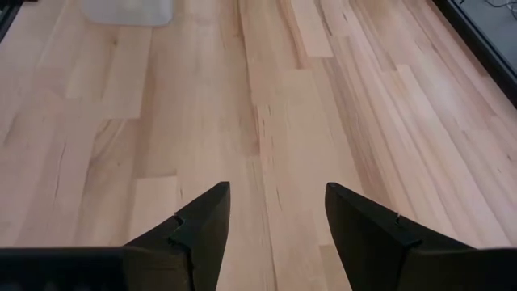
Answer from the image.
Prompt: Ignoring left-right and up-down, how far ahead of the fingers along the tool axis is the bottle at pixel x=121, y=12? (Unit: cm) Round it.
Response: around 33 centimetres

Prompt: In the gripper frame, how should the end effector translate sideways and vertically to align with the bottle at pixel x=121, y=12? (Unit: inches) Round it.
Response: left: 8 inches, then up: 4 inches

